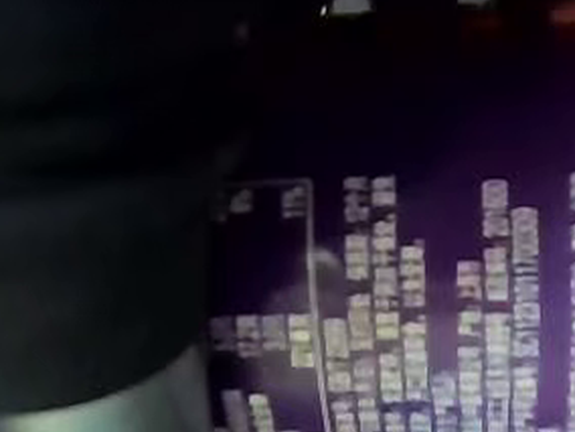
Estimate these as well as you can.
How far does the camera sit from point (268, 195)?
7.6 cm
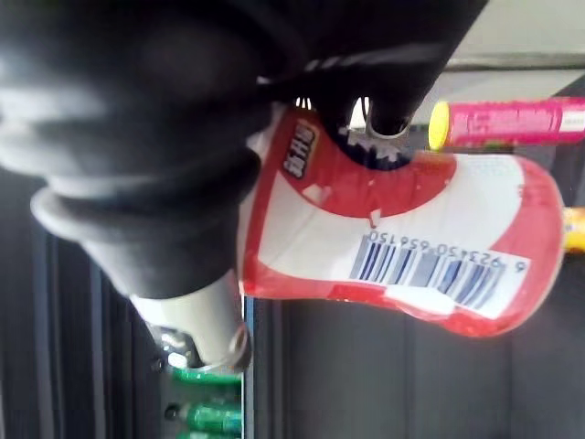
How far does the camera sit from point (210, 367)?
8.9 cm
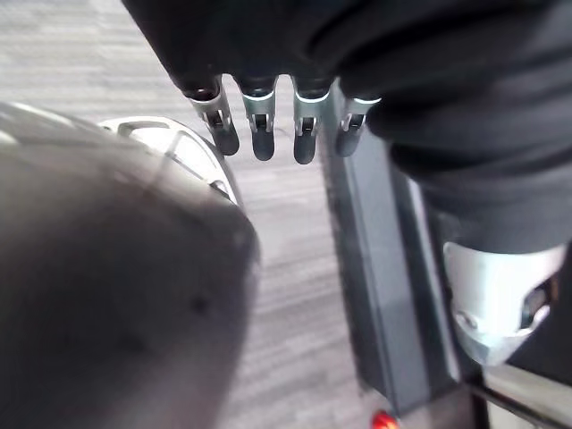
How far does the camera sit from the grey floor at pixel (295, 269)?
63.8 cm
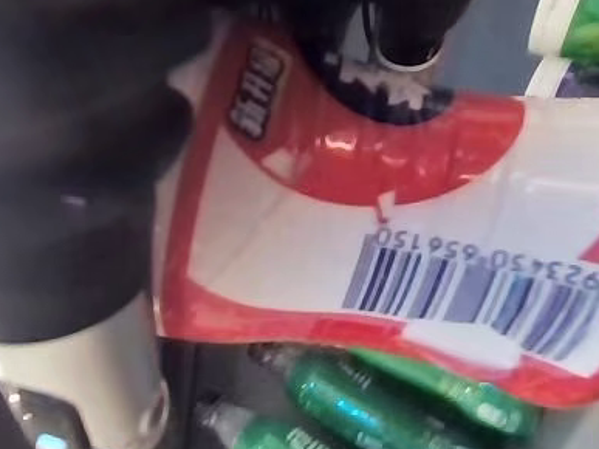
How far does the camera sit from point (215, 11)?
7.0 cm
